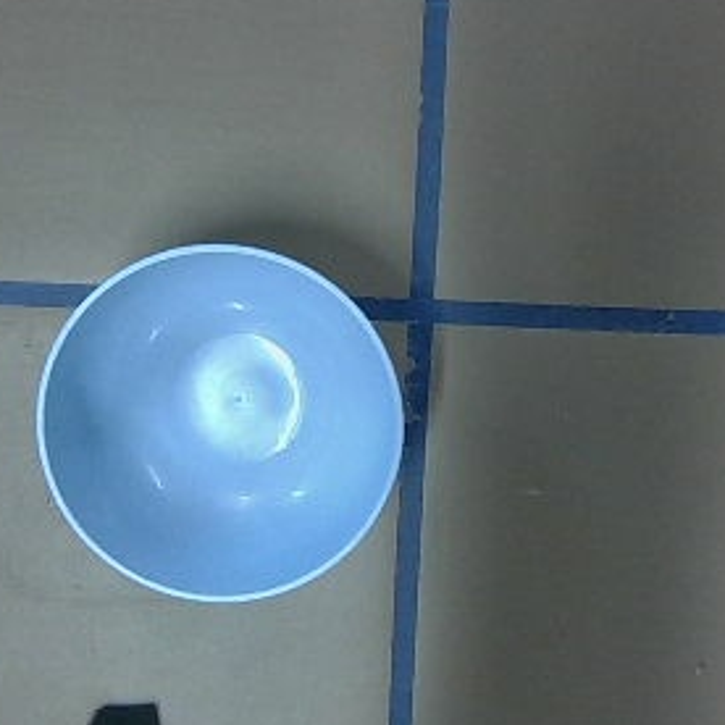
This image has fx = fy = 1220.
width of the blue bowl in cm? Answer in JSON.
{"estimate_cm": 13.4}
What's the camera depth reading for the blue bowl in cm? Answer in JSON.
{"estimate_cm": 49.6}
